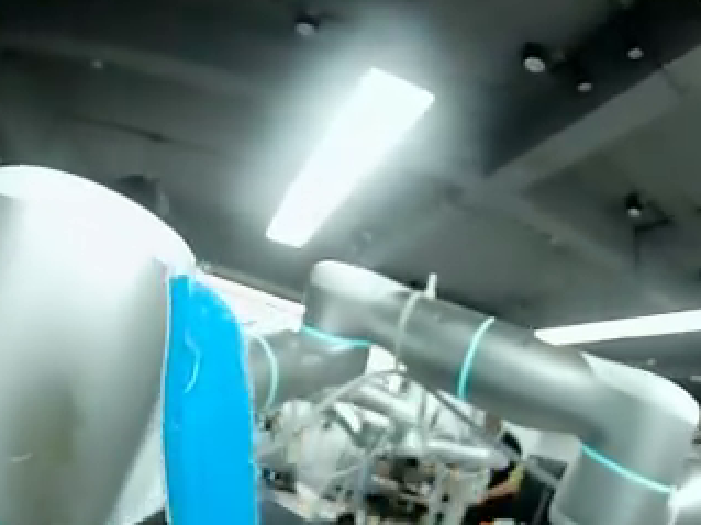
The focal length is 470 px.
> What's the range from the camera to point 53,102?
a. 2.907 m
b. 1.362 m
a
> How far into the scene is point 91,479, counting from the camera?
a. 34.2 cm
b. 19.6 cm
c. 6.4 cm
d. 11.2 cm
d
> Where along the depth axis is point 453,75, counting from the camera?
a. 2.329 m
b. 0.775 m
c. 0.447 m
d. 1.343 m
a
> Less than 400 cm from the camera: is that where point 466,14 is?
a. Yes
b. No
a
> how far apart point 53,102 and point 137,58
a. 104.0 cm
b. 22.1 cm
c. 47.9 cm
a
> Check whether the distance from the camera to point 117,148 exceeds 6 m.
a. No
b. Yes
a
